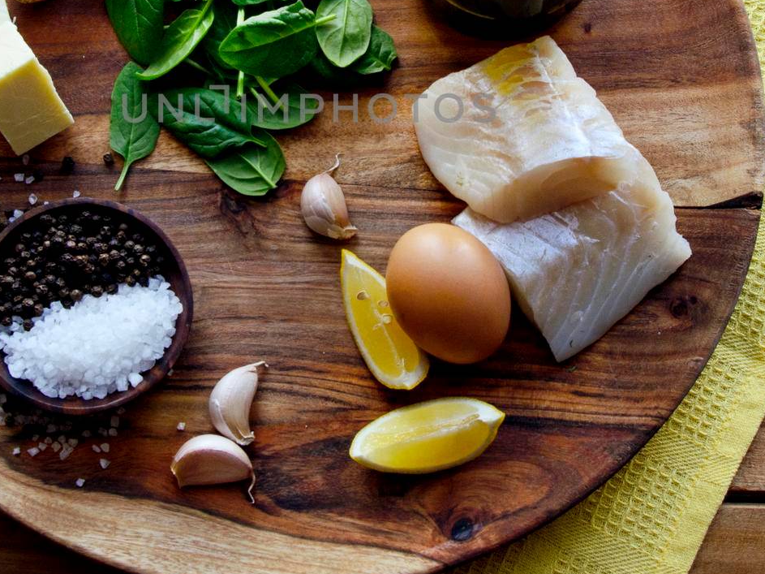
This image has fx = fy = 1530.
1. Find the true width of the brown egg. Report lengths in centimeters.
4.1 cm
2. Across, is the lemon wedge near (427,436) bigger than 1.5 cm?
Yes.
3. I'd like the distance from the camera to the round wooden platter. Report lengths in centimeters.
Estimated at 58.0 cm.
4. what length is the lemon wedge near (427,436)
Report lengths in centimeters.
Looks like 5.6 cm.
